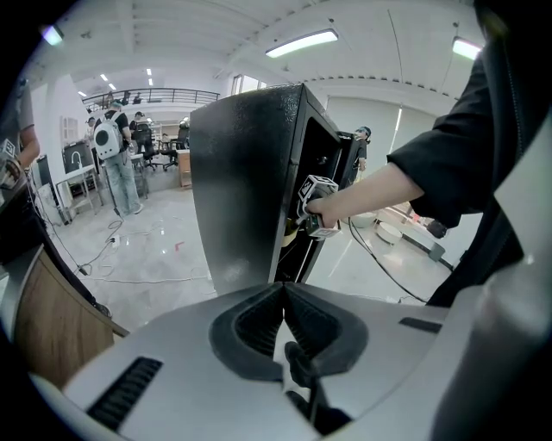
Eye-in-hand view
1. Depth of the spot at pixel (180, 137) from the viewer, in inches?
104.7
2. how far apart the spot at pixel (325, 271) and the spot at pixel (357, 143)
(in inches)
45.5
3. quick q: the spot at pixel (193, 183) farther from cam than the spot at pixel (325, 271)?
no
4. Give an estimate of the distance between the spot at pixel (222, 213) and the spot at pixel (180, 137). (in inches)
159.7
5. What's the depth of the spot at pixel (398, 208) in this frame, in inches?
83.4
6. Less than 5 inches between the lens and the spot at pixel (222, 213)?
no
